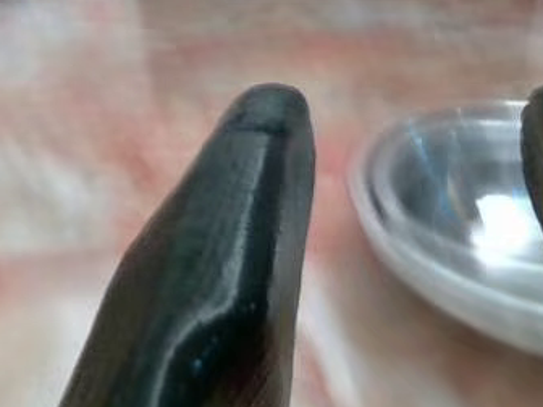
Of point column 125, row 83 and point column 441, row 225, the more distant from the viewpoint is point column 125, row 83.
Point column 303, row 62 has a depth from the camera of 60.5 cm.
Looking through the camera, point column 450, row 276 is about 21.8 cm away.
